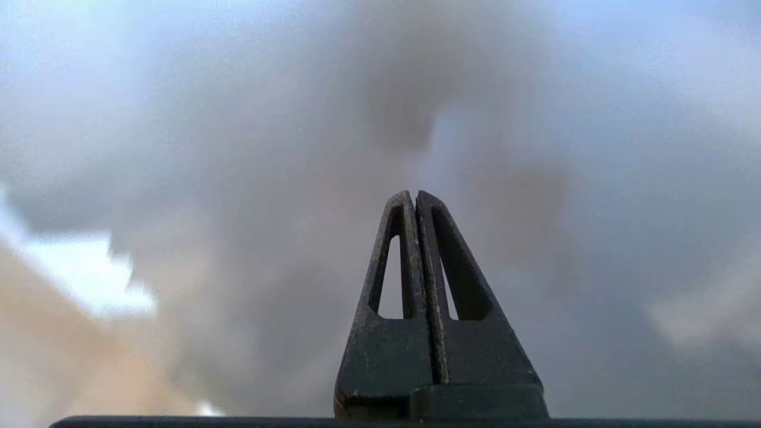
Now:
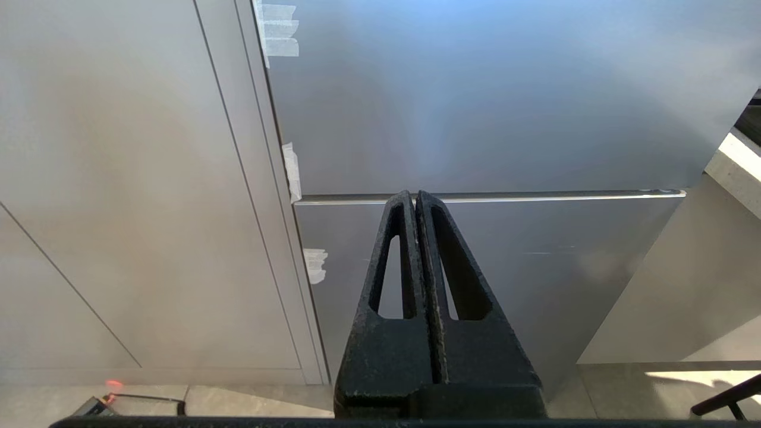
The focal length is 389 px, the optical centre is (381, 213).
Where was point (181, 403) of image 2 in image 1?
out of view
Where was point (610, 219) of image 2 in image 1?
out of view
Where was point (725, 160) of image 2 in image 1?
out of view
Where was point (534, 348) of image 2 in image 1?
out of view
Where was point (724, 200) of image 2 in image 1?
out of view
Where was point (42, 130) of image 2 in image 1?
out of view
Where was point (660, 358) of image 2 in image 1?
out of view
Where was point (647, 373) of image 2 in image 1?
out of view
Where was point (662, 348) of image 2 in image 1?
out of view
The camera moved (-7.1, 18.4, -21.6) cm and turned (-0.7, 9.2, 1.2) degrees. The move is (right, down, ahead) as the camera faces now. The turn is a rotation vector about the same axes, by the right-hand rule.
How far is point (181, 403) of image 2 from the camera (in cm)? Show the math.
In image 1: out of view, so can't triangulate
Depth ≈ 116.2 cm
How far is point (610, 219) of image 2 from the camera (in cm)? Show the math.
In image 1: out of view, so can't triangulate
Depth ≈ 63.7 cm
